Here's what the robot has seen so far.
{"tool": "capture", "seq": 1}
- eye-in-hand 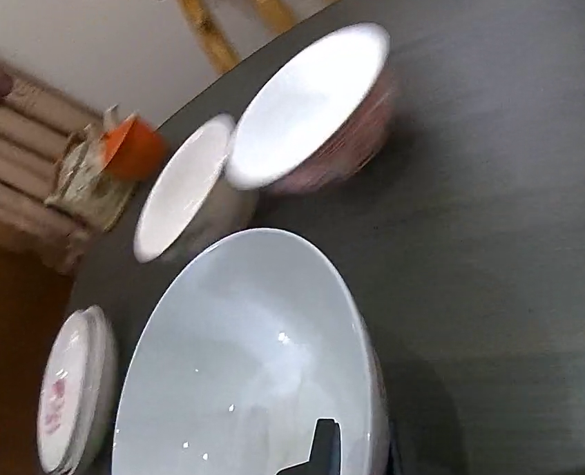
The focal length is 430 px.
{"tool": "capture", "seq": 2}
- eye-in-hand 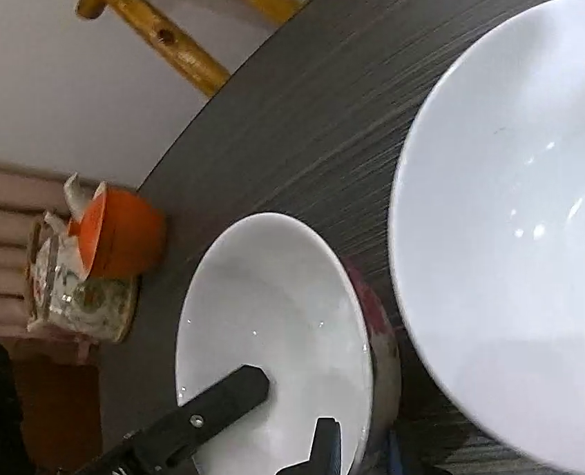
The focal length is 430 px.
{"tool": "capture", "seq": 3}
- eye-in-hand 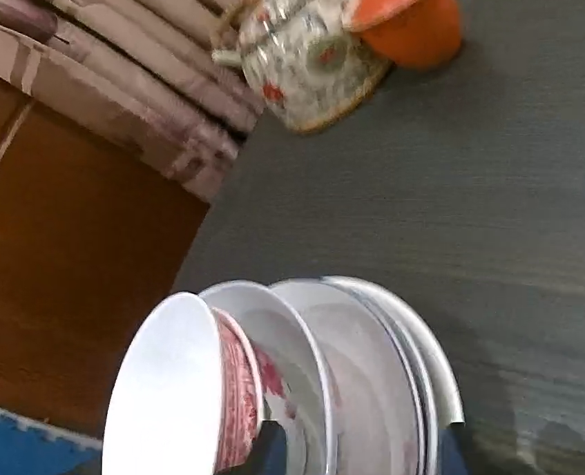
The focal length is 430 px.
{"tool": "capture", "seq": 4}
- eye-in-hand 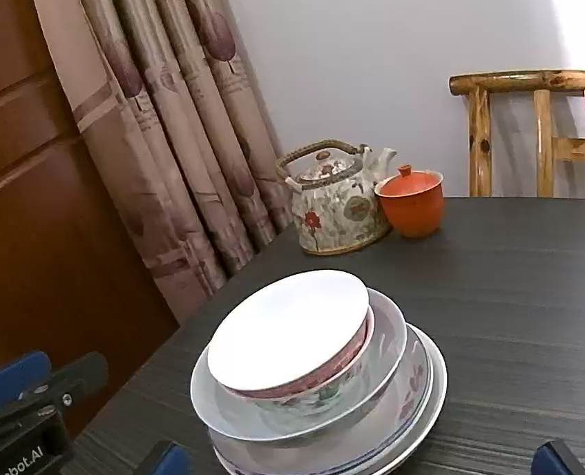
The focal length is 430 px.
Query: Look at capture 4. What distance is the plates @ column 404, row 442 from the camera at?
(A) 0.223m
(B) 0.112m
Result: (A)
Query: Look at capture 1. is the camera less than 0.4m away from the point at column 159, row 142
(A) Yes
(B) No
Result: (B)
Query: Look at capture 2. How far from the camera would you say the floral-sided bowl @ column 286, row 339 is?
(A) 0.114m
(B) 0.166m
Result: (B)
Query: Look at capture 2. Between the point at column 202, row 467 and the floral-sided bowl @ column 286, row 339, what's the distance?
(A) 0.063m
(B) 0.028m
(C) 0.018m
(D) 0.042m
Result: (A)
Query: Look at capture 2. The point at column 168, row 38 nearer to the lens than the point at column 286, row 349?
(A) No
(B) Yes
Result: (A)
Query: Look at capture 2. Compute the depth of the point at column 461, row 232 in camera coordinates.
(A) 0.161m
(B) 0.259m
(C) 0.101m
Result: (C)
